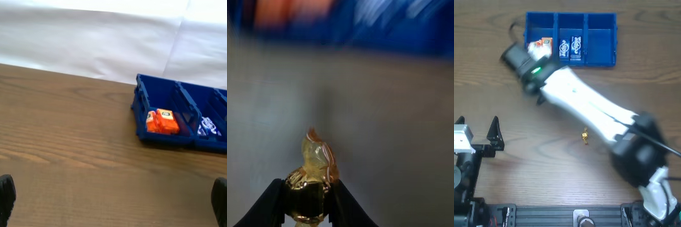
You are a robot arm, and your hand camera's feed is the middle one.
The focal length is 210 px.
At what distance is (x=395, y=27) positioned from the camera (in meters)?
0.203

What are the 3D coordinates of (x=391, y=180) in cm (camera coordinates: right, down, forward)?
(5.2, 7.0, 22.8)

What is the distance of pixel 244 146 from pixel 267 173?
0.126 feet

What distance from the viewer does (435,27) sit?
0.207 metres

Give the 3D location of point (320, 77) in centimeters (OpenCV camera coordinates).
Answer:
(-2.2, -3.8, 21.9)

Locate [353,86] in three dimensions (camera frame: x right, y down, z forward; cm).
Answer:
(1.3, -2.8, 22.4)

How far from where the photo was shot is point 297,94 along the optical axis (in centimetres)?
21.7

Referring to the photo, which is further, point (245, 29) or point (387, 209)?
point (387, 209)

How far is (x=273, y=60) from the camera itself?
214 millimetres

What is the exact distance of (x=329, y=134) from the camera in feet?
0.723

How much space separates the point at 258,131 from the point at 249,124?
12 millimetres

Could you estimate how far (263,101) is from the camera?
21.2cm

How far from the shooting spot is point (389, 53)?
8.98 inches

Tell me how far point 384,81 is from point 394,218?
14.4cm

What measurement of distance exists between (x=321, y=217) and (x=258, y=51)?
187mm

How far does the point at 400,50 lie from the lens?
0.221m

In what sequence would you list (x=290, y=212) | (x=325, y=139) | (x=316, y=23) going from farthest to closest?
1. (x=325, y=139)
2. (x=316, y=23)
3. (x=290, y=212)

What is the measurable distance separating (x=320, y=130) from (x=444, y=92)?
5.30 inches

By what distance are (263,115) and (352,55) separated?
112 mm

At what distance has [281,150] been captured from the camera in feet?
0.703

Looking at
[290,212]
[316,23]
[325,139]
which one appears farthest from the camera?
[325,139]

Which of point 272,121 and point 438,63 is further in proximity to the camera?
point 438,63
